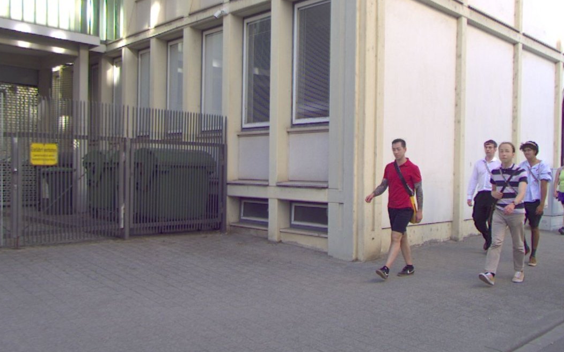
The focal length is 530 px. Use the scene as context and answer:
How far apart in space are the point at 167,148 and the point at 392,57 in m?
3.94

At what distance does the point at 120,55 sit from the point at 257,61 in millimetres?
3715

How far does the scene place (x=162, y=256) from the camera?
7.26 meters

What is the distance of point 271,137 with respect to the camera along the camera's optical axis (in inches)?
359

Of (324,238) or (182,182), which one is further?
(182,182)

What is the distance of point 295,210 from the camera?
9164 millimetres

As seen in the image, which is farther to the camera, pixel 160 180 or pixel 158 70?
pixel 158 70

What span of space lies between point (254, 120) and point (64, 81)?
6712 millimetres

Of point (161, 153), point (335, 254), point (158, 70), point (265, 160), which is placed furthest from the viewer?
point (158, 70)

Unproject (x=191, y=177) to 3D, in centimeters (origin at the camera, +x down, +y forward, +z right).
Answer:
(3, 936, -162)

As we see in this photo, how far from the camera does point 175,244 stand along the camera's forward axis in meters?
8.16

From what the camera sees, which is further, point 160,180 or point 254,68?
point 254,68

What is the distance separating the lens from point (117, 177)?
323 inches

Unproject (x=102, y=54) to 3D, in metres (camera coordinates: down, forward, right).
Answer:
(-3.03, 13.53, -4.68)

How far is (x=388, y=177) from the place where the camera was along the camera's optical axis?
24.2 ft

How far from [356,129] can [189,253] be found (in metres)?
3.00

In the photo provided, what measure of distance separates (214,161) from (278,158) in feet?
6.13

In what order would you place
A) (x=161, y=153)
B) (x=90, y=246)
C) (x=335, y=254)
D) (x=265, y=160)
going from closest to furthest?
(x=90, y=246) → (x=335, y=254) → (x=161, y=153) → (x=265, y=160)

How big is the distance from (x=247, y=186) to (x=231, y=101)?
5.27ft

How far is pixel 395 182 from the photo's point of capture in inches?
284

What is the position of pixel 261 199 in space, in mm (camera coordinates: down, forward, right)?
(415, 9759, -383)

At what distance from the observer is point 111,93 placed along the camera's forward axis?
13.7m

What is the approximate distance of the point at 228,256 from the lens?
7538mm
